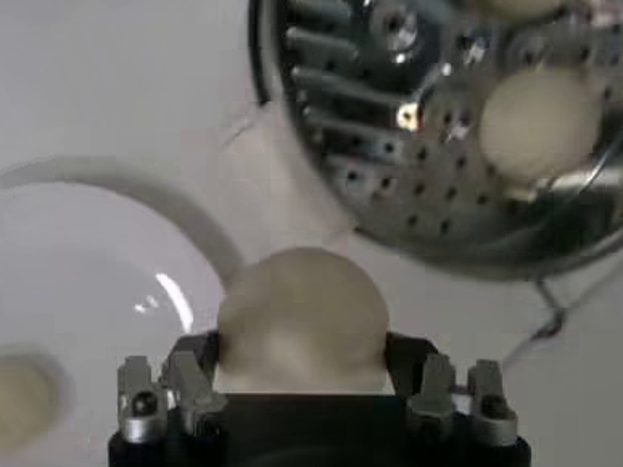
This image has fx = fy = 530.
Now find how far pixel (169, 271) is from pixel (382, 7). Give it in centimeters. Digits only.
28.4
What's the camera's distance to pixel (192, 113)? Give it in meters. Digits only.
0.466
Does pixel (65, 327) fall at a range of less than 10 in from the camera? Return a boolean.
false
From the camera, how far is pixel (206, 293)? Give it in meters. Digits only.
0.482
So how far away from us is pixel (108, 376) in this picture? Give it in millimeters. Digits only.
484
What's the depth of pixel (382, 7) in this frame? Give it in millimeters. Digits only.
346
